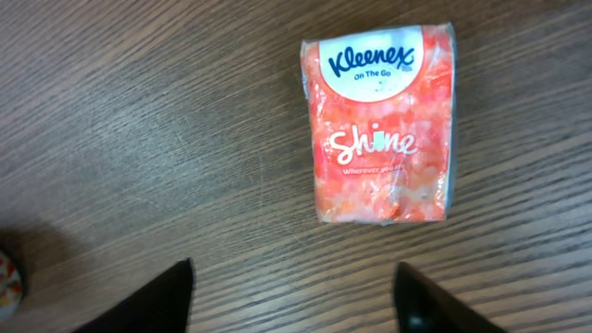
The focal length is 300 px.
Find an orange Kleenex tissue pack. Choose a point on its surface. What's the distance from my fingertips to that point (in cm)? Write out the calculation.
Where the fingertips would meet: pixel (292, 276), depth ~ 9.5 cm
Orange Kleenex tissue pack: pixel (379, 72), depth ~ 10.7 cm
Ahead = object depth - fingertip depth = 10.7 - 9.5 = 1.2 cm
Right of the fingertips ~ 3.1 cm
Down from the fingertips ~ -6.8 cm
Total distance = sqrt(ahead**2 + right**2 + down**2) = sqrt(1.2**2 + 3.1**2 + (-6.8)**2) = 7.6 cm
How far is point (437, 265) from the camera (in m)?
0.147
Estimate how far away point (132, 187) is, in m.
0.171
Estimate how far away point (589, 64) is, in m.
0.118
